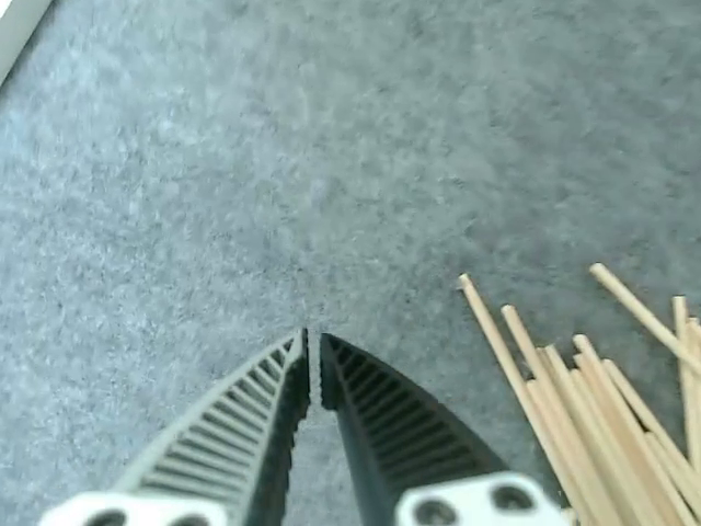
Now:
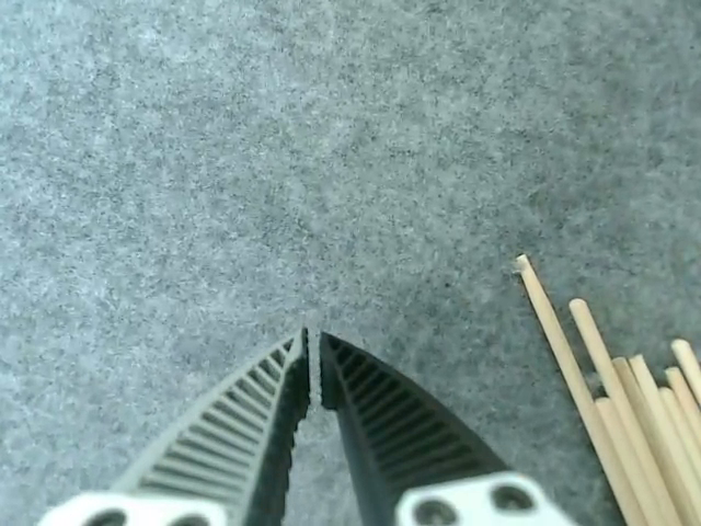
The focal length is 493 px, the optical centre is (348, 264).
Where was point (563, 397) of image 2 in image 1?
[502, 381]
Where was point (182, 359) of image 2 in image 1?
[208, 370]
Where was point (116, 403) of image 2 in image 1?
[159, 407]
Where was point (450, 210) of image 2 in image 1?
[406, 243]
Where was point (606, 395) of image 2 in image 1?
[534, 377]
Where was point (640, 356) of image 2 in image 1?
[551, 346]
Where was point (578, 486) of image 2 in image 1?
[518, 449]
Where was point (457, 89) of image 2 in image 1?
[406, 149]
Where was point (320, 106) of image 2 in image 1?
[300, 169]
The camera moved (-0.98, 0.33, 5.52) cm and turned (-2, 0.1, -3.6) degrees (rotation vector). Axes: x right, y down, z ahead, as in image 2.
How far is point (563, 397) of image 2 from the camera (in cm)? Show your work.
Same point in image 1: (502, 381)
Lens distortion: small
Corrected for the turn = (502, 381) rotated by (2, -0.1, 3.6) degrees = (493, 372)
Disparity in x = 493 - 563 = -70 px
Pixels from centre = 493 - 348 = 145 px
Depth = (focal length × move right - pixels from centre × move ahead) / disparity = (493 × (-0.98) - 145 × 5.52) / (-70) = (-483.14 - 800.4) / (-70) = -1283.54 / (-70) = 18.3 cm
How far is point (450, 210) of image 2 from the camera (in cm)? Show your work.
Same point in image 1: (406, 243)
Lens distortion: small
Corrected for the turn = (406, 243) rotated by (2, -0.1, 3.6) degrees = (407, 229)
Disparity in x = 407 - 450 = -43 px
Pixels from centre = 407 - 348 = 59 px
Depth = (focal length × move right - pixels from centre × move ahead) / disparity = (493 × (-0.98) - 59 × 5.52) / (-43) = (-483.14 - 325.68) / (-43) = -808.82 / (-43) = 18.8 cm
